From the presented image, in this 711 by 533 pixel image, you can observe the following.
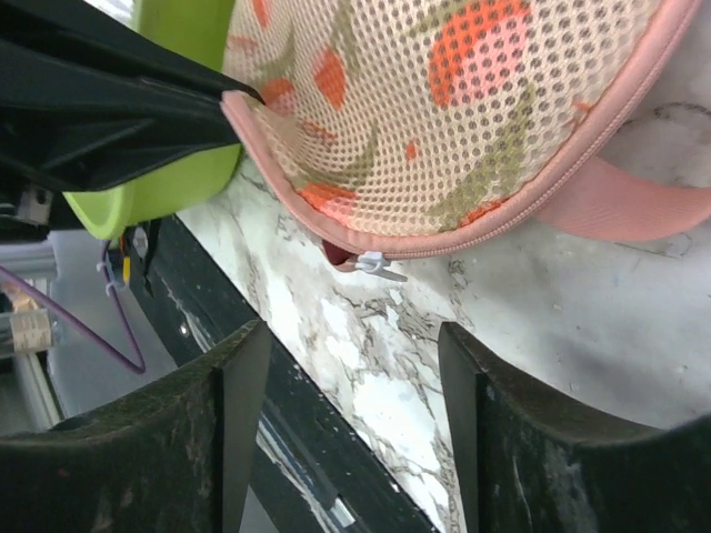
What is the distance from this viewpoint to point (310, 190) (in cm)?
15.5

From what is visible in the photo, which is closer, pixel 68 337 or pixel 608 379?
pixel 608 379

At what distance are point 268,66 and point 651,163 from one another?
0.136 m

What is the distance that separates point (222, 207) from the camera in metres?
0.342

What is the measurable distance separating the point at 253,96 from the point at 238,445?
0.124m

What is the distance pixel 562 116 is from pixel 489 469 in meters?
0.075

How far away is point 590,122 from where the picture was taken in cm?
9.9

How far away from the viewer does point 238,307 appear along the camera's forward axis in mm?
340

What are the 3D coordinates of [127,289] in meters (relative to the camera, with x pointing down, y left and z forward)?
(0.024, 0.241, 0.516)

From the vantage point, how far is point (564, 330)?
16.5 centimetres

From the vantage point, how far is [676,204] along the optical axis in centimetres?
13.1

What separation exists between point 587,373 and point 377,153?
102 mm

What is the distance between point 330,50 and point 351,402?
6.95 inches

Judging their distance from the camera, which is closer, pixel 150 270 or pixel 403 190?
pixel 403 190

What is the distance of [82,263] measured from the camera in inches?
25.33

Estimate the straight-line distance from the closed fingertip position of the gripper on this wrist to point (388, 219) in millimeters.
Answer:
36

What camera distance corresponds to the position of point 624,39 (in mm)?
93

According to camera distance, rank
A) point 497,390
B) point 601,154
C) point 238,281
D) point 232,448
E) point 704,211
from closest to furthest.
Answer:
1. point 497,390
2. point 232,448
3. point 704,211
4. point 601,154
5. point 238,281

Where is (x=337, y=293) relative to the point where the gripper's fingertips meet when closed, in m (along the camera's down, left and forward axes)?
(-0.005, 0.008, 0.108)

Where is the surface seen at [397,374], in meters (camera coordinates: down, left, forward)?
(0.052, -0.020, 0.230)

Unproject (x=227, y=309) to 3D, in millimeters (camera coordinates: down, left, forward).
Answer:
(31, 93, 353)

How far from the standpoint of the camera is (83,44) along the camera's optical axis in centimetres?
15.3

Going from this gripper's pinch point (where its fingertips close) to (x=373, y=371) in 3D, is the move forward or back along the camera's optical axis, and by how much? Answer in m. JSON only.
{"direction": "forward", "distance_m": 0.093}

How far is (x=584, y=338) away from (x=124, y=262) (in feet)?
1.534

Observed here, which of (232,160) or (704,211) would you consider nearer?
(704,211)

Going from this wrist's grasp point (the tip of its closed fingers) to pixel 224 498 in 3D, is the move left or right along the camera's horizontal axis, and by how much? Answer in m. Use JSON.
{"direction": "left", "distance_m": 0.026}

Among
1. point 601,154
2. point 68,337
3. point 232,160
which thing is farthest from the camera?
point 68,337
